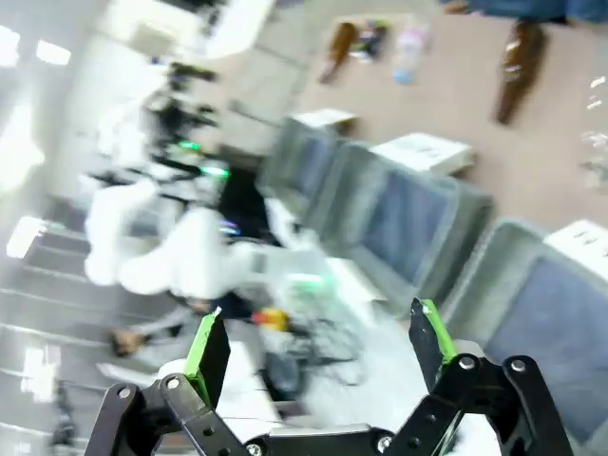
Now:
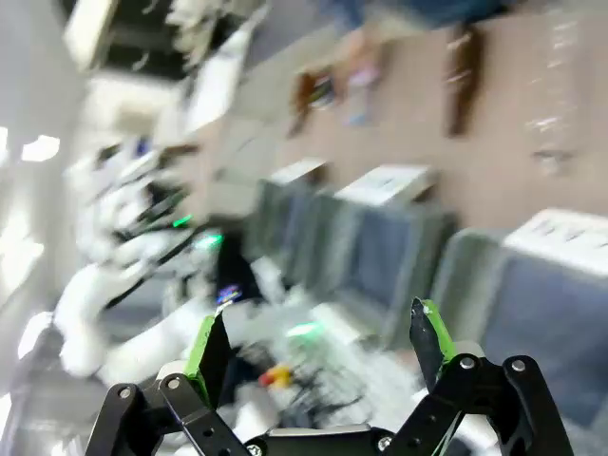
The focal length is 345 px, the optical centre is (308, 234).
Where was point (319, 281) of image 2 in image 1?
[334, 233]
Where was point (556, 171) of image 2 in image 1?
[599, 186]
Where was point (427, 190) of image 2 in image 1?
[464, 168]
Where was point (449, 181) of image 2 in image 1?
[488, 166]
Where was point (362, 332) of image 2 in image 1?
[372, 295]
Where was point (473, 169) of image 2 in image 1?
[519, 161]
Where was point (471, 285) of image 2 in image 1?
[496, 274]
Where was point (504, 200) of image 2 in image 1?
[544, 199]
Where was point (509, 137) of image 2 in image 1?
[561, 139]
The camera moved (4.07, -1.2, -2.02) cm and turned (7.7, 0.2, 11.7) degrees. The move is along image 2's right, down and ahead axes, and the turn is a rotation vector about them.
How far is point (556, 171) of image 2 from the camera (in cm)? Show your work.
In image 1: (599, 186)
Lens distortion: too large to triangulate
Depth by eye ≈ 36.3 cm
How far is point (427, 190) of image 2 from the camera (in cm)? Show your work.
In image 1: (464, 168)
Lens distortion: too large to triangulate
Depth by eye ≈ 56.1 cm
